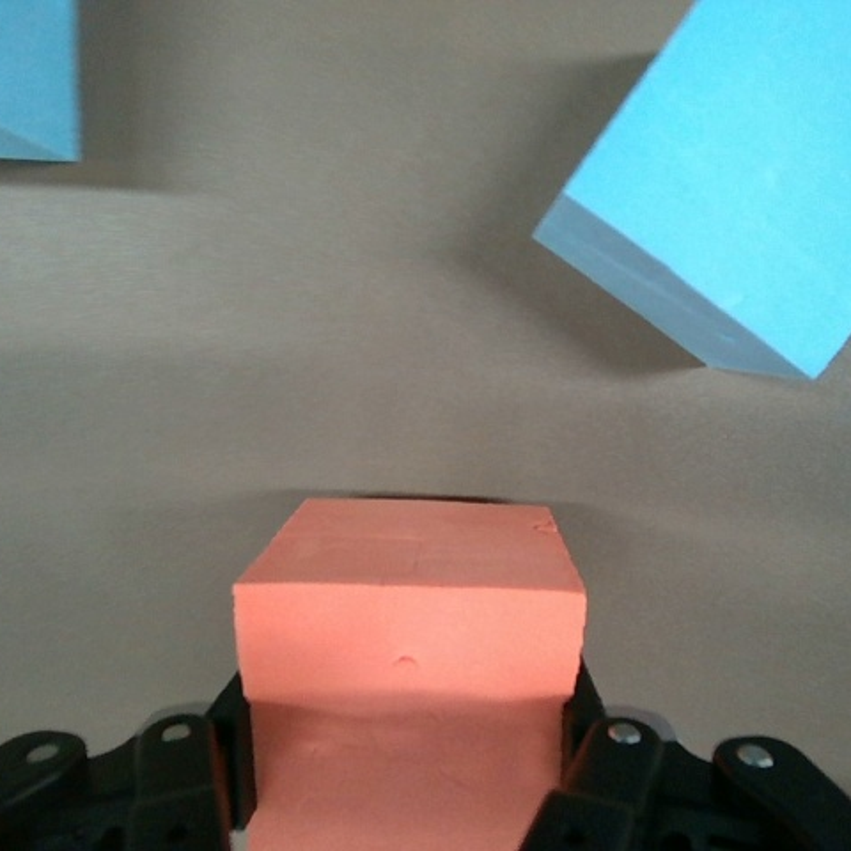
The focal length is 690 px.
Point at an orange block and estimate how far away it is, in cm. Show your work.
Pixel: (410, 628)
Endpoints: (243, 675), (575, 675)
Size in pixels = 575 - 243 = 332 px
True size ≈ 5.9 cm
Depth = focal length · true size / size in pixels = 690 · 5.9 / 332 = 12.3 cm
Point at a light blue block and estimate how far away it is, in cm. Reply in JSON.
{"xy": [796, 140], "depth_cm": 12.6}
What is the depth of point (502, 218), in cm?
18.5
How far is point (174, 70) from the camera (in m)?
0.180
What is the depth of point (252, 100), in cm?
18.1
